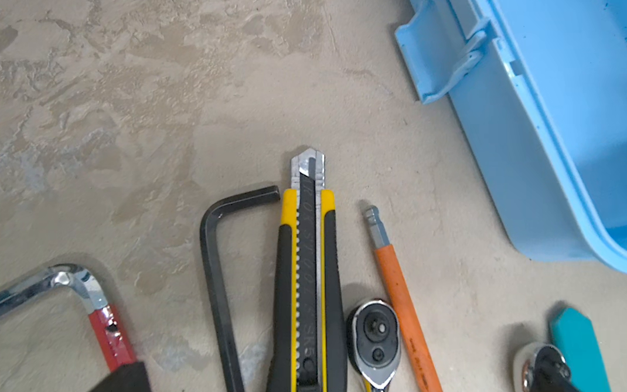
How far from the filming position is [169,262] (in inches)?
8.31

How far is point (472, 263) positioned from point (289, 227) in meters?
0.106

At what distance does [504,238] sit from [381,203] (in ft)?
0.245

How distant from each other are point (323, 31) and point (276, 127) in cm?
6.8

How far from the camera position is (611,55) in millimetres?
254

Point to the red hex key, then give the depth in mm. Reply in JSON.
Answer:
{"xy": [108, 338], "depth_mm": 193}

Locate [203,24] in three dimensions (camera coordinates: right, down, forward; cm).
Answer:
(-6.7, -9.9, 23.8)

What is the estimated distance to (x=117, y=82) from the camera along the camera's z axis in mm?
227

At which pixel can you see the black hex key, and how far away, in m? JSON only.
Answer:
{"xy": [220, 312], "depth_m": 0.200}

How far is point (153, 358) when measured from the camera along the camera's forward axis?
202 mm

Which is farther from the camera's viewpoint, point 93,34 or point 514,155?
point 93,34

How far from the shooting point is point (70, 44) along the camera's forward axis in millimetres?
230

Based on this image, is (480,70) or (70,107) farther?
(70,107)

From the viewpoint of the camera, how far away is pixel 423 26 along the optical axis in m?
0.222

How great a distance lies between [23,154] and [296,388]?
7.12 inches

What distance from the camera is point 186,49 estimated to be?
0.234m

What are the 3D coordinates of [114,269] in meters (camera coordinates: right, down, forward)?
(-0.100, 0.034, 0.209)

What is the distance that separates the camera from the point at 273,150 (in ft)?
0.741

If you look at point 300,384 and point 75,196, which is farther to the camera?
point 75,196
